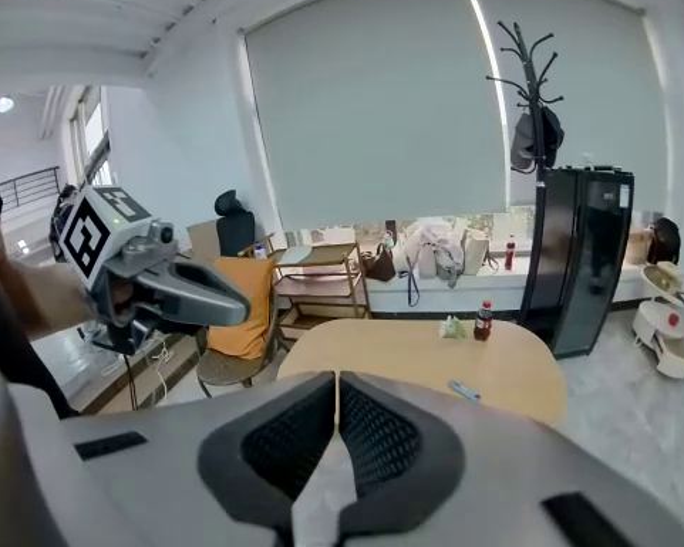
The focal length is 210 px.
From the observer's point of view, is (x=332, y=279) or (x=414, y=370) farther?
(x=332, y=279)

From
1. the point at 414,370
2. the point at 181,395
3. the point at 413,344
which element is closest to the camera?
the point at 414,370

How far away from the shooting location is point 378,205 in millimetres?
1505

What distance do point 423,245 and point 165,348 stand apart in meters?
2.211

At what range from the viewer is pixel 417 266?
1.432 m

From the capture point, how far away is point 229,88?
3.917 ft

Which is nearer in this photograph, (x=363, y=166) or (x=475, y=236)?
(x=475, y=236)

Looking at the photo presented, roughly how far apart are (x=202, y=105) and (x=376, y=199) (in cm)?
164.3

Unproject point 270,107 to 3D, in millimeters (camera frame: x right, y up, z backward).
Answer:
(-559, 1305, -1379)

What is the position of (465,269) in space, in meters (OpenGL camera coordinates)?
(0.807, 0.025, -1.286)

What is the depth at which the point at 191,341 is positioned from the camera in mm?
1601

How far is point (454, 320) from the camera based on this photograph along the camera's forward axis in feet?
2.600

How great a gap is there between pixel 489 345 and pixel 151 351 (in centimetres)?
228.4

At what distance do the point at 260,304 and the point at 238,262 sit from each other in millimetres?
265

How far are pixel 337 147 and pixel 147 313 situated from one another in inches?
61.36

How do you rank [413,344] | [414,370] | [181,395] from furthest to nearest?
1. [181,395]
2. [413,344]
3. [414,370]

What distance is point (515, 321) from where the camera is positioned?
51.89 inches

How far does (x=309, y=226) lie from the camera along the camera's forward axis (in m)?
1.748

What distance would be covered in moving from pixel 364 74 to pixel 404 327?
62.54 inches

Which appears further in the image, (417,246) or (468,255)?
(417,246)

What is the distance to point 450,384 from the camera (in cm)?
59.3

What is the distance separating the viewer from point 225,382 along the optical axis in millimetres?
796

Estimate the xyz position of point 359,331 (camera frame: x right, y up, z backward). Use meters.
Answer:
(0.074, -0.254, -0.914)
